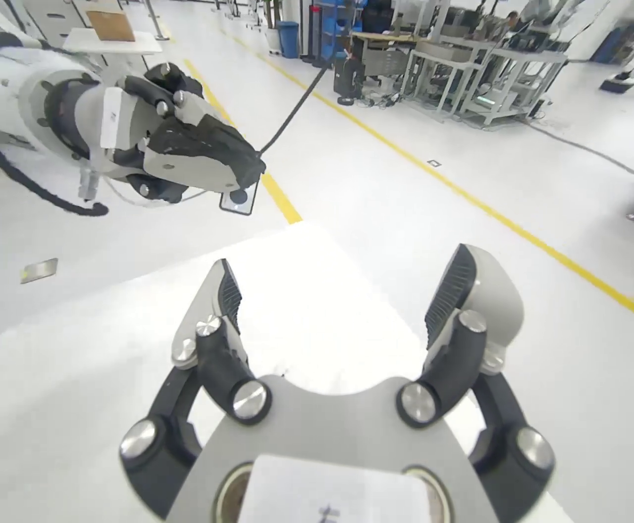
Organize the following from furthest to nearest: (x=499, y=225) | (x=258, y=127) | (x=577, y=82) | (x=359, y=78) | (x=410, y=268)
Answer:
(x=577, y=82), (x=359, y=78), (x=258, y=127), (x=499, y=225), (x=410, y=268)

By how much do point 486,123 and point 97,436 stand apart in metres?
4.048

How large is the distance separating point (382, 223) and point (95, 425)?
1.558 m

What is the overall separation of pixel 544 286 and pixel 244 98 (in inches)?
146.50

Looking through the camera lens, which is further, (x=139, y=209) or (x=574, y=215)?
(x=574, y=215)

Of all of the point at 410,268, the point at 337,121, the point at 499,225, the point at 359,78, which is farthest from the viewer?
the point at 359,78

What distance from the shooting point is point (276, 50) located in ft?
15.077

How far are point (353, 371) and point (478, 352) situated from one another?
0.360 meters

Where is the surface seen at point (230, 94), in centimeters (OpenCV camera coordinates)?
(-143.0, -201.4, 296.8)

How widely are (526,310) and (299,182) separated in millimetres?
1787

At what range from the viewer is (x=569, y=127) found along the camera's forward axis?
130.72 inches

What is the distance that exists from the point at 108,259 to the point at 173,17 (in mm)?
6978

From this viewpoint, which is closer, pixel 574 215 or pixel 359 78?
pixel 574 215

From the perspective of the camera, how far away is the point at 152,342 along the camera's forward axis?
370 mm

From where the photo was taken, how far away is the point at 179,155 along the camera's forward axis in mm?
113

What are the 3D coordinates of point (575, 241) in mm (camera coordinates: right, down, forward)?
(1850, -18, 1704)

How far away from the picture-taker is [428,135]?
2.762m

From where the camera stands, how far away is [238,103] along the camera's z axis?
2827mm

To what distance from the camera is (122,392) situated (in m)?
0.324

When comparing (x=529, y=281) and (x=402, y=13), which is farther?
(x=402, y=13)

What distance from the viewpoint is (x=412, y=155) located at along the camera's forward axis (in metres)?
2.398

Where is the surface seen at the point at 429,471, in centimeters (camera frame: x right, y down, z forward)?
(1.9, 4.7, 4.6)

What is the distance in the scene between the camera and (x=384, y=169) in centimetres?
216.9
